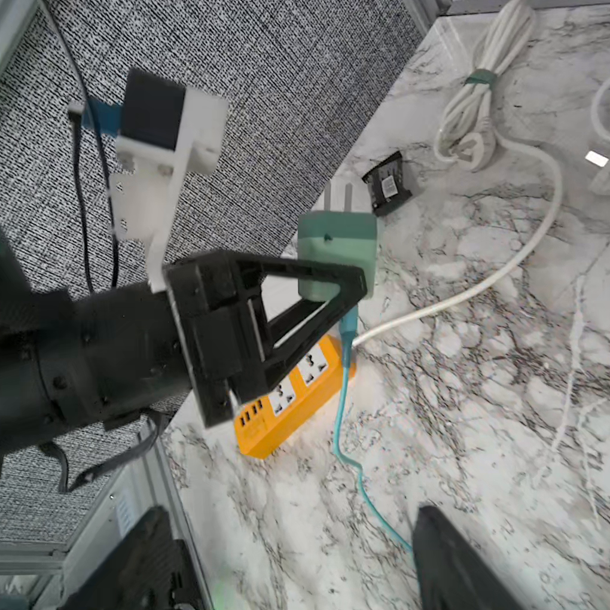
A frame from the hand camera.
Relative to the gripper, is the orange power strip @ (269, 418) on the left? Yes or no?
yes
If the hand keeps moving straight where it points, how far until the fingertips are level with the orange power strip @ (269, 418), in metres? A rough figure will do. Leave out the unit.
0.29
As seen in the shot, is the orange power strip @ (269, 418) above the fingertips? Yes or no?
yes
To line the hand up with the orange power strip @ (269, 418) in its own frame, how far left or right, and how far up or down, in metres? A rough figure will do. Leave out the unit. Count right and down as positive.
(-0.03, 0.22)
